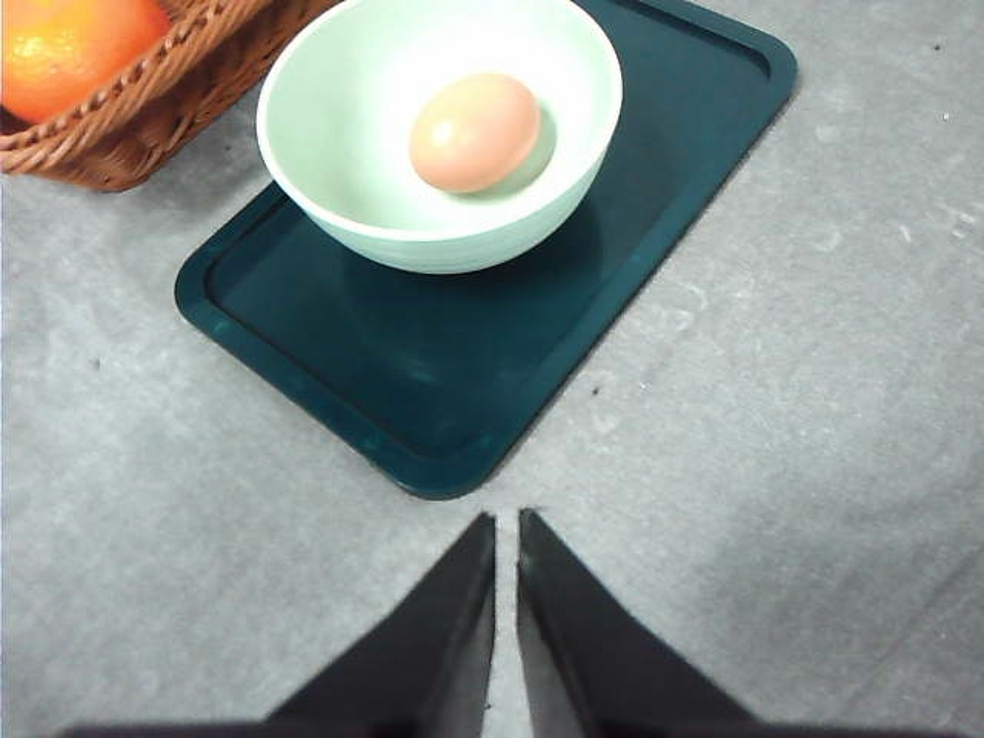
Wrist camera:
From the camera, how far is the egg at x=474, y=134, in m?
0.273 m

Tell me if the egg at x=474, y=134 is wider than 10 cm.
No

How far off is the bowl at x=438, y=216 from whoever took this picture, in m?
0.299 m

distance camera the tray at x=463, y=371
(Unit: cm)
27.2 cm

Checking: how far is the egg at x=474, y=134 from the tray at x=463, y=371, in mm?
93 mm

